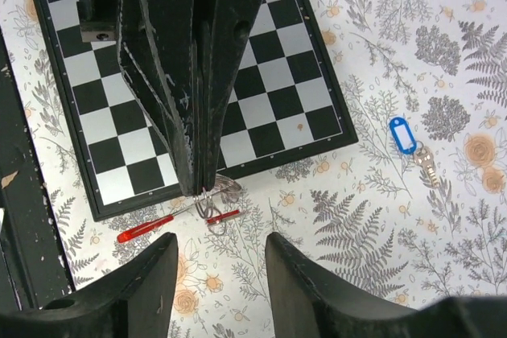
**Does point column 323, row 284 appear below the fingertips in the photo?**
Yes.

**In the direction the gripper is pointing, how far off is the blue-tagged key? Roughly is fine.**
The fingertips would draw even with the blue-tagged key after a forward move of 0.26 meters.

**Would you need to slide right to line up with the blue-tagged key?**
Yes

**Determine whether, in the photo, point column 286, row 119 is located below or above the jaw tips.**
Point column 286, row 119 appears above the jaw tips in the photo.

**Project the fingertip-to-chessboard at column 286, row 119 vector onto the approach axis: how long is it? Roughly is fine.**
The approach depth from the fingertips to the chessboard is about 0.25 meters.

